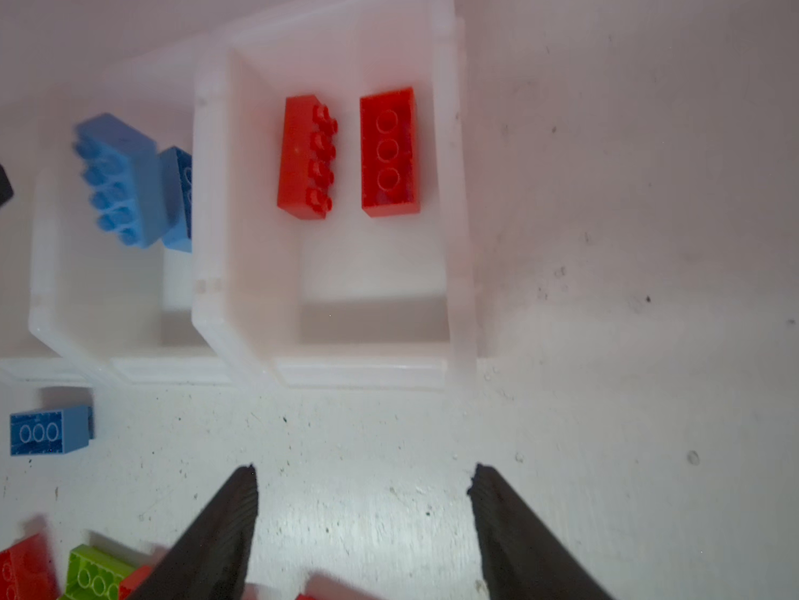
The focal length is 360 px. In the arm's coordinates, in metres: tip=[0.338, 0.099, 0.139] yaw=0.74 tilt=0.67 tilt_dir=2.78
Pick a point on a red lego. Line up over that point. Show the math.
Red lego: at (310, 127)
Spot straight below the gripper: (428, 397)
Offset right in the picture ≈ -0.060 m
Offset up in the picture ≈ 0.148 m
Picture right, in the arm's axes = (cos(yaw), sin(yaw)) = (cos(0.74), sin(0.74)) = (0.738, 0.674)
Picture up, in the arm's axes = (-sin(yaw), cos(yaw)) = (-0.674, 0.738)
Move = offset right * picture right + offset up * picture up = -0.060 * (0.738, 0.674) + 0.148 * (-0.674, 0.738) = (-0.144, 0.069) m
Target = tip + move = (0.338, 0.099) + (-0.144, 0.069) = (0.194, 0.168) m
Length of the move = sqrt((-0.144)^2 + 0.069^2) = 0.160 m
Lined up before moving (within 0.02 m)? 0.160 >= 0.02, so no
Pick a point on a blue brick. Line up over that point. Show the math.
Blue brick: at (174, 159)
Spot straight below the gripper: (428, 397)
Offset right in the picture ≈ -0.162 m
Offset up in the picture ≈ 0.145 m
Picture right, in the arm's axes = (cos(yaw), sin(yaw)) = (cos(0.74), sin(0.74)) = (0.738, 0.674)
Picture up, in the arm's axes = (-sin(yaw), cos(yaw)) = (-0.674, 0.738)
Move = offset right * picture right + offset up * picture up = -0.162 * (0.738, 0.674) + 0.145 * (-0.674, 0.738) = (-0.217, -0.002) m
Target = tip + move = (0.338, 0.099) + (-0.217, -0.002) = (0.121, 0.097) m
Length of the move = sqrt((-0.217)^2 + (-0.002)^2) = 0.217 m
Lined up before moving (within 0.02 m)? 0.217 >= 0.02, so no
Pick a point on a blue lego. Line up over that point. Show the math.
Blue lego: at (45, 429)
Spot straight below the gripper: (428, 397)
Offset right in the picture ≈ -0.299 m
Offset up in the picture ≈ -0.037 m
Picture right, in the arm's axes = (cos(yaw), sin(yaw)) = (cos(0.74), sin(0.74)) = (0.738, 0.674)
Picture up, in the arm's axes = (-sin(yaw), cos(yaw)) = (-0.674, 0.738)
Move = offset right * picture right + offset up * picture up = -0.299 * (0.738, 0.674) + (-0.037) * (-0.674, 0.738) = (-0.196, -0.229) m
Target = tip + move = (0.338, 0.099) + (-0.196, -0.229) = (0.142, -0.130) m
Length of the move = sqrt((-0.196)^2 + (-0.229)^2) = 0.301 m
Lined up before moving (within 0.02 m)? 0.301 >= 0.02, so no
